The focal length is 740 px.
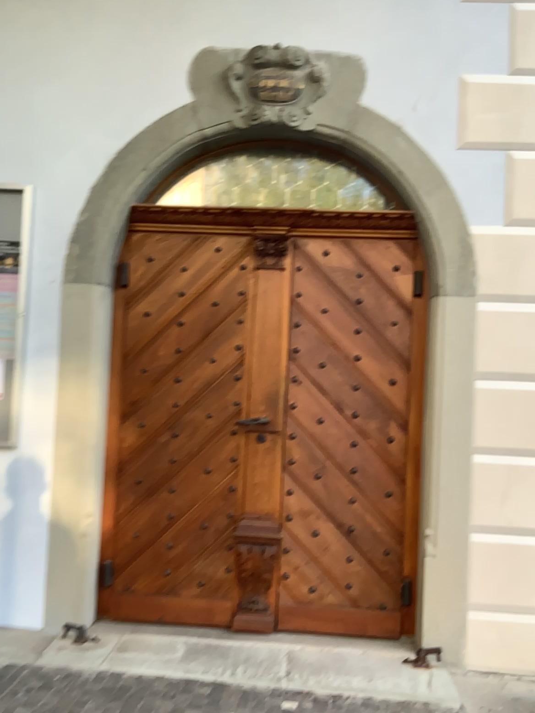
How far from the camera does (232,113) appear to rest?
148 inches

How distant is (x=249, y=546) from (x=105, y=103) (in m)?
2.39

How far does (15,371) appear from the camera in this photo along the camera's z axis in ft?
12.1

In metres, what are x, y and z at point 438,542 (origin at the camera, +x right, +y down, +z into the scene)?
(0.82, 0.90, 3.57)

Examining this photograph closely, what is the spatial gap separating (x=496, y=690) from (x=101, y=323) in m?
2.62

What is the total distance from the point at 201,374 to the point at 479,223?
1.59m

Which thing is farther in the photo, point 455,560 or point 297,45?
point 297,45

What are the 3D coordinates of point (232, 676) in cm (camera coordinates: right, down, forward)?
(-16, 148, 338)

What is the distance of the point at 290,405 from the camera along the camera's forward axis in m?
3.81

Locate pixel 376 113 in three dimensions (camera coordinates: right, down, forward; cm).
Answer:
(55, -122, 375)

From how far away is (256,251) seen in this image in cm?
386

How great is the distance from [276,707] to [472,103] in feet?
9.86

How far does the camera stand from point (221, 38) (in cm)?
382

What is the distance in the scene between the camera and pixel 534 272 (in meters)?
3.64

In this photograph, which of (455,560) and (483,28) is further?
(483,28)

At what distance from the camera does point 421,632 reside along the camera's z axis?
3.57m

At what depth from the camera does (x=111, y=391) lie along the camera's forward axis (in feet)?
12.6

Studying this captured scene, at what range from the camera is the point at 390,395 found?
151 inches

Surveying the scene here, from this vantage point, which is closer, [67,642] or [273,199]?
[67,642]

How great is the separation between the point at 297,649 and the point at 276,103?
2.75 metres

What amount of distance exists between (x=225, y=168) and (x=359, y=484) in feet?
5.96
